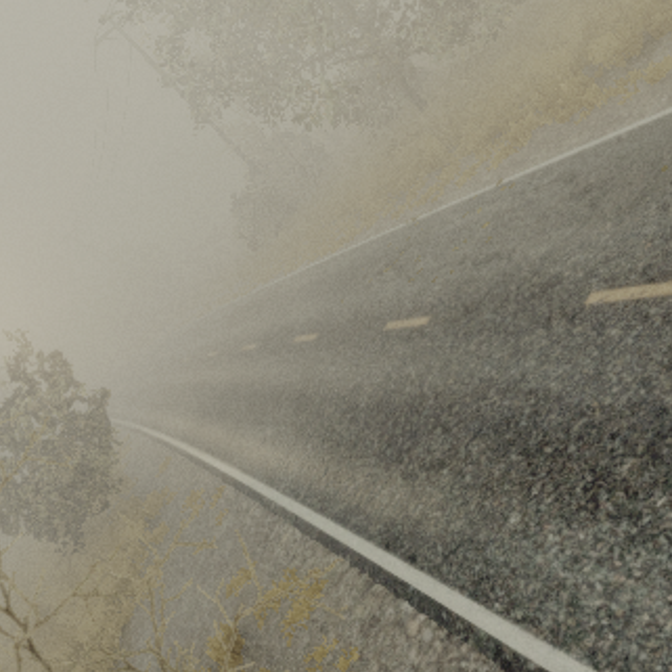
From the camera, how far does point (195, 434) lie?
18855 millimetres

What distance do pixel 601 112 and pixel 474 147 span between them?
444cm

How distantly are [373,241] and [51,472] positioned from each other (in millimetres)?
11179

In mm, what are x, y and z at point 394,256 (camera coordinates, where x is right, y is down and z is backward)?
(1265, -1705, -15101)

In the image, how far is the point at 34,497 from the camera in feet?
58.4

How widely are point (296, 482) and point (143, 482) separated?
11.8 m

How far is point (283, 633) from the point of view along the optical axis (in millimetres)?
8306

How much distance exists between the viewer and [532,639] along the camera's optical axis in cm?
513

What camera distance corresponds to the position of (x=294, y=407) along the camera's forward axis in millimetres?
13357

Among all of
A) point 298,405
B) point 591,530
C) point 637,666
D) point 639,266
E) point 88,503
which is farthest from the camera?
point 88,503

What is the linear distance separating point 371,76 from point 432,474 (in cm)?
2174

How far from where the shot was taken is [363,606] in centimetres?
737

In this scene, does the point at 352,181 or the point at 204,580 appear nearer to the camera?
the point at 204,580

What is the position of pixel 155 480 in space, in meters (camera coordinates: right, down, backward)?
(-5.47, 4.42, -19.77)

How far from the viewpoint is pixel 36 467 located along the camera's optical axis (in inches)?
735

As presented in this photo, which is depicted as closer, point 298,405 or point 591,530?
point 591,530

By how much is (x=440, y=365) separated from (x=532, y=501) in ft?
11.5

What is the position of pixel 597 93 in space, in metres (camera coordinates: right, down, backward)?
(4.62, -4.26, -12.45)

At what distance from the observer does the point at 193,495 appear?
605 inches

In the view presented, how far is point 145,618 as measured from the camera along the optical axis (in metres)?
12.6

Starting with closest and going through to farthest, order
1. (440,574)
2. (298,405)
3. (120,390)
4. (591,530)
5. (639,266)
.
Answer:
(591,530)
(440,574)
(639,266)
(298,405)
(120,390)

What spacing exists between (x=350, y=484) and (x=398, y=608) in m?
2.54

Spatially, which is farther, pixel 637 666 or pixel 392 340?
pixel 392 340
